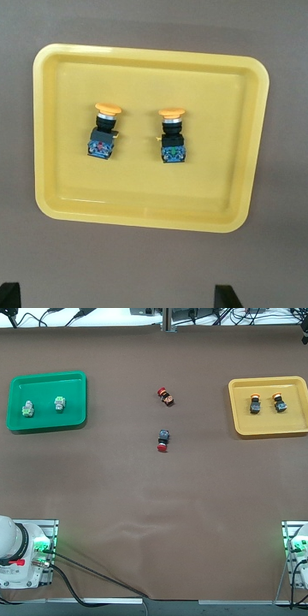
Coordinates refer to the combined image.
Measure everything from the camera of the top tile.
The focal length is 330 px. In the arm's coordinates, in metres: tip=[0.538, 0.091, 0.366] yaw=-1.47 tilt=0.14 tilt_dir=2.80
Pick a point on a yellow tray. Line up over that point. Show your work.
Yellow tray: pixel (227, 137)
Spot straight below the gripper: (147, 154)
Gap right in the picture ≈ 0.122 m
Gap up in the picture ≈ 0.026 m
Picture right, in the arm's axes = (cos(yaw), sin(yaw)) = (cos(-1.47), sin(-1.47)) = (0.101, -0.995)
Picture up, in the arm's axes = (-sin(yaw), cos(yaw)) = (0.995, 0.101)
Move = gap right * picture right + gap up * picture up = 0.122 * (0.101, -0.995) + 0.026 * (0.995, 0.101) = (0.038, -0.119) m
Target = tip + move = (0.538, 0.091) + (0.038, -0.119) = (0.576, -0.028) m
Length of the move = sqrt(0.038^2 + (-0.119)^2) = 0.125 m
Lined up to begin with (within 0.02 m)? 0.125 >= 0.02, so no
